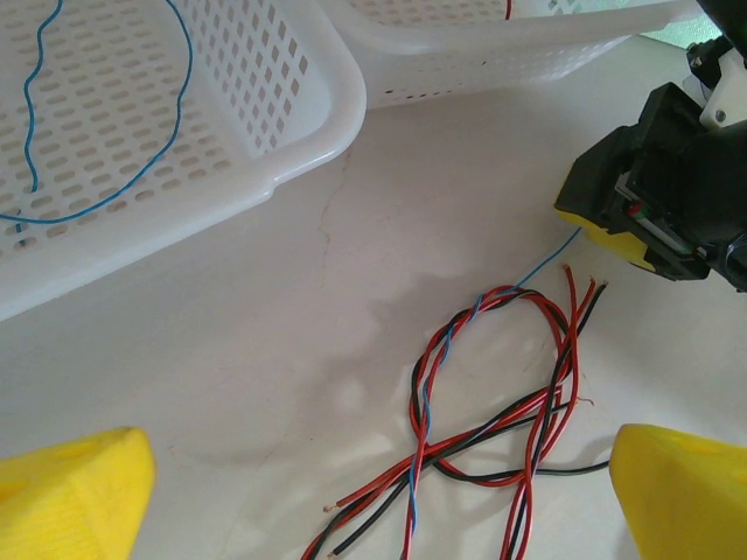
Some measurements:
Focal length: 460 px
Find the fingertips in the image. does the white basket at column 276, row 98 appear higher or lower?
The white basket at column 276, row 98 is higher in the image.
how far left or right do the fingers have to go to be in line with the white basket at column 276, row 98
Lining my fingers up with the white basket at column 276, row 98 takes a sideways move of 5.4 centimetres left.
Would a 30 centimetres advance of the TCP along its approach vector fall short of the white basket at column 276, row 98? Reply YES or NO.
NO
